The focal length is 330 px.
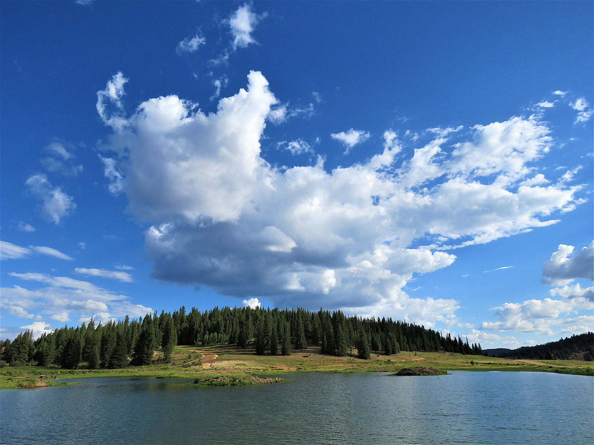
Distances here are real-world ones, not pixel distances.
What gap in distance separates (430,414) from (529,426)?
11.6 metres

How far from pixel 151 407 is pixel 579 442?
53548 mm

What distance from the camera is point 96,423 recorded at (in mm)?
41719

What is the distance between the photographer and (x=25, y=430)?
37938 millimetres

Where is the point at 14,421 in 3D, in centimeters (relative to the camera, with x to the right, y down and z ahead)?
(-3660, 2581, 4278)

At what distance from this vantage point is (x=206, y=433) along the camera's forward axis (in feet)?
116

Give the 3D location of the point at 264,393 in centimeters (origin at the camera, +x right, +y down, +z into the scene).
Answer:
(-666, 3469, 6688)

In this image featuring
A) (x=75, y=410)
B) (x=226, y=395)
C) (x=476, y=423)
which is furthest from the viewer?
(x=226, y=395)

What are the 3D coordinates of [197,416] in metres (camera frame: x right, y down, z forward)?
(-13.25, 25.82, 43.78)

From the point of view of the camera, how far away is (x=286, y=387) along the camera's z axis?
3004 inches

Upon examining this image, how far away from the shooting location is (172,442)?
32.5 metres

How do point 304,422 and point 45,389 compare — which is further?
point 45,389

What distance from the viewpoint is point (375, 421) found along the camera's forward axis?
40.9m

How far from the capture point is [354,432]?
35531 mm

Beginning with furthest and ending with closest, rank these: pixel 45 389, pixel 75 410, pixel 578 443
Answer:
pixel 45 389 > pixel 75 410 > pixel 578 443

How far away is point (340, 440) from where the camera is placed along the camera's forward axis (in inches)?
1287

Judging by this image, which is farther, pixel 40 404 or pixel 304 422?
pixel 40 404

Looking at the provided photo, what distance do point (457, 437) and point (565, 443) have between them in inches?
375

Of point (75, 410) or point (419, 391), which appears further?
point (419, 391)

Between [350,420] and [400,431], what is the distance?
7712mm

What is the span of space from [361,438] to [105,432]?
28.5 m

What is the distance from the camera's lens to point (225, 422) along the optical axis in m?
40.4

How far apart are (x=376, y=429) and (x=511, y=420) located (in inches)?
727
